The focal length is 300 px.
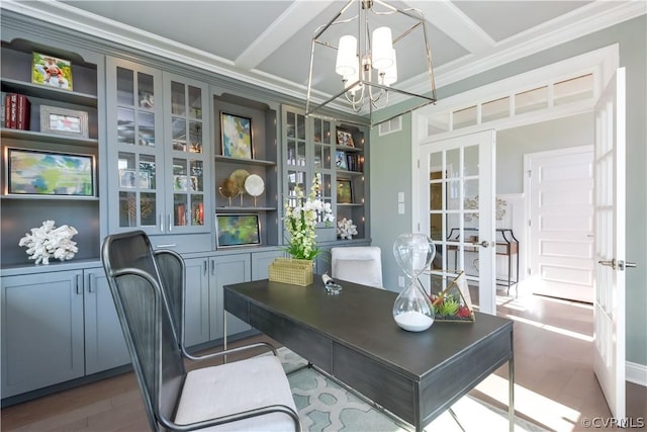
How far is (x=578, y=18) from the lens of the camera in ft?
7.57

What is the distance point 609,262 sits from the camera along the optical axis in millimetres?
1824

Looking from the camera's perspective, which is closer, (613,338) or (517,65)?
(613,338)

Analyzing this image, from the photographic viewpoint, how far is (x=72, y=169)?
240cm

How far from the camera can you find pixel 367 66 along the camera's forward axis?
5.53ft

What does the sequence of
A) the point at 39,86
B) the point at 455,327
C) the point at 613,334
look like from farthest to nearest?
the point at 39,86 → the point at 613,334 → the point at 455,327

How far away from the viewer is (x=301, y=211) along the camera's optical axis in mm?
2010

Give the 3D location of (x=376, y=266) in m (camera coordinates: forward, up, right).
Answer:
(3.21, -0.53, 0.56)

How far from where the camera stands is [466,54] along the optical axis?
9.32ft

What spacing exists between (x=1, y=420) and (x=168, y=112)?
7.84ft

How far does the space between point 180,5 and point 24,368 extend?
8.67ft

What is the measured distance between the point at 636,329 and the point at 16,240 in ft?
15.1

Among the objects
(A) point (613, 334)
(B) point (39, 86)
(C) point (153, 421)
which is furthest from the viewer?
(B) point (39, 86)

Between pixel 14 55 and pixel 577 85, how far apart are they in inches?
192

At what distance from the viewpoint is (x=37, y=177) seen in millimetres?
2260

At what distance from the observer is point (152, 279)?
88cm

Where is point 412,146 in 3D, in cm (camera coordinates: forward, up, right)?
(368, 84, 108)

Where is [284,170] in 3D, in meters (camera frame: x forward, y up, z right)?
(3.40, 0.51, -0.43)

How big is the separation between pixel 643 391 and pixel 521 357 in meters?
0.73

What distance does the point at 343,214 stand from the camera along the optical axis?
436cm

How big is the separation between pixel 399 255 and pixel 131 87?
8.46 ft

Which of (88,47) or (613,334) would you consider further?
(88,47)

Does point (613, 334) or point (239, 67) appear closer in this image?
point (613, 334)
